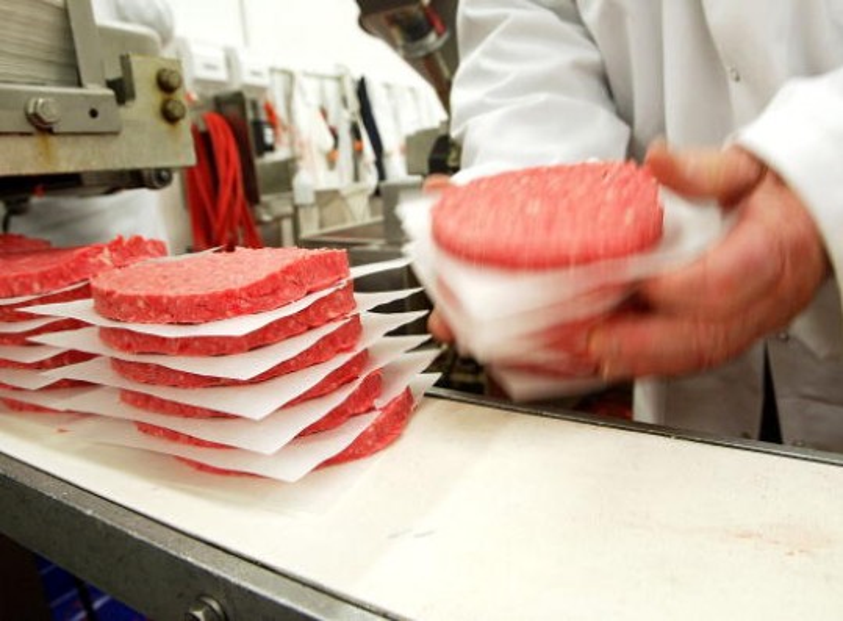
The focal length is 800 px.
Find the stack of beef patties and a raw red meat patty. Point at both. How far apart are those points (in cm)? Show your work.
Stack of beef patties: pixel (240, 301), depth ≈ 34.5 cm
Raw red meat patty: pixel (235, 343), depth ≈ 34.7 cm
Difference across the image ≈ 1.9 cm
Depth difference = 34.7 - 34.5 = 0.2 cm
Total distance = √(difference across the image² + depth difference²) = √(1.9² + 0.2²) = 1.9 cm
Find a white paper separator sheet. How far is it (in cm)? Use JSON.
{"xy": [224, 324], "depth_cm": 33.7}
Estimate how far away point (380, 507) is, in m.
0.323
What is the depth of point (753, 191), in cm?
32.1
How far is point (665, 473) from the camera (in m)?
0.334
